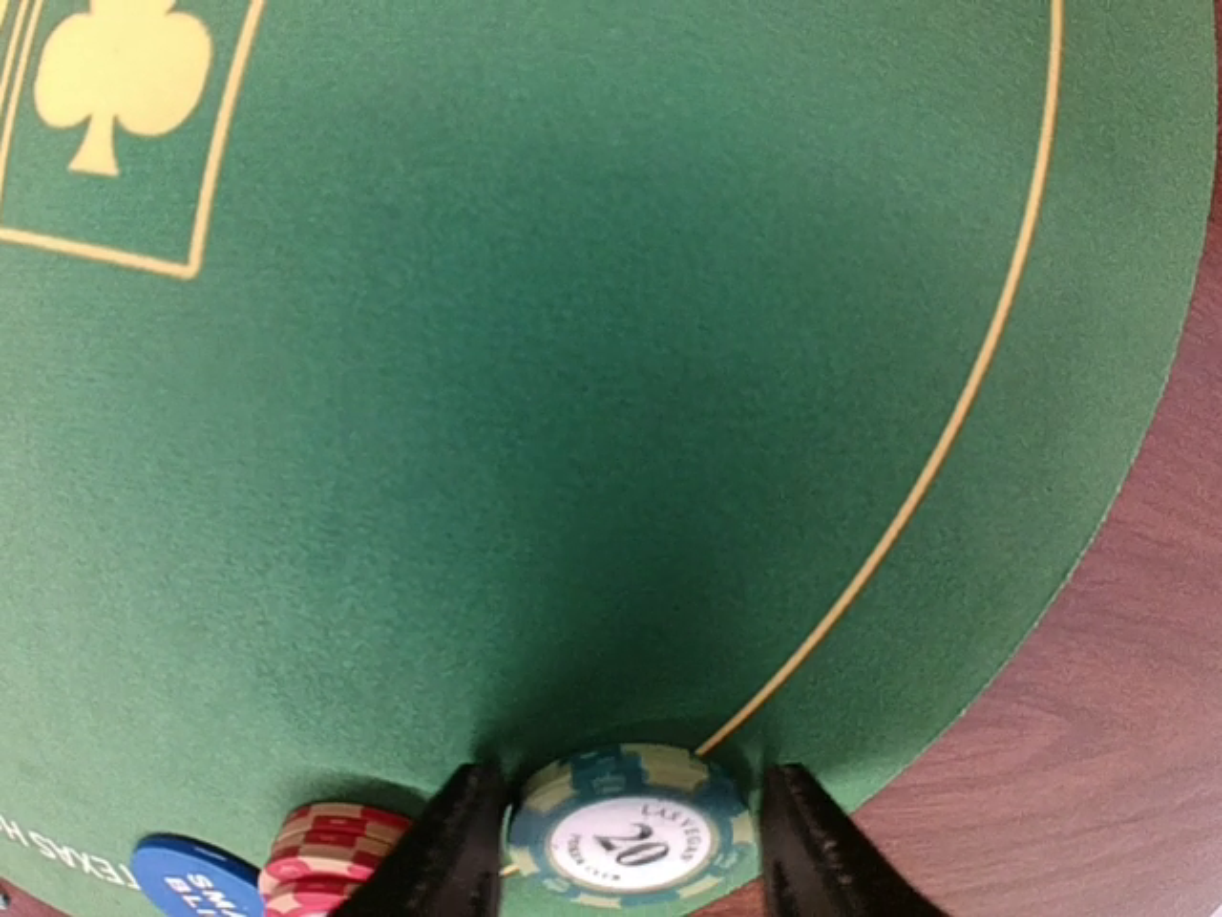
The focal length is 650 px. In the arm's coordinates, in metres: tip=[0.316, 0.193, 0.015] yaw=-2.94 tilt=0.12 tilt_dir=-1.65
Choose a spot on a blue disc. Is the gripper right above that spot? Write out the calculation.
Blue disc: at (188, 877)
Going straight down, the gripper lands at: (631, 800)
Offset right in the picture ≈ -0.099 m
Offset up in the picture ≈ -0.039 m
Picture right, in the arm's axes = (cos(yaw), sin(yaw)) = (cos(-2.94), sin(-2.94)) = (-0.980, -0.200)
Picture up, in the arm's axes = (-sin(yaw), cos(yaw)) = (0.200, -0.980)
Move = offset right * picture right + offset up * picture up = -0.099 * (-0.980, -0.200) + (-0.039) * (0.200, -0.980) = (0.089, 0.058) m
Goal = tip + move = (0.316, 0.193) + (0.089, 0.058) = (0.405, 0.251) m
Length of the move = sqrt(0.089^2 + 0.058^2) = 0.106 m
Lined up (within 0.02 m)? 0.106 >= 0.02, so no
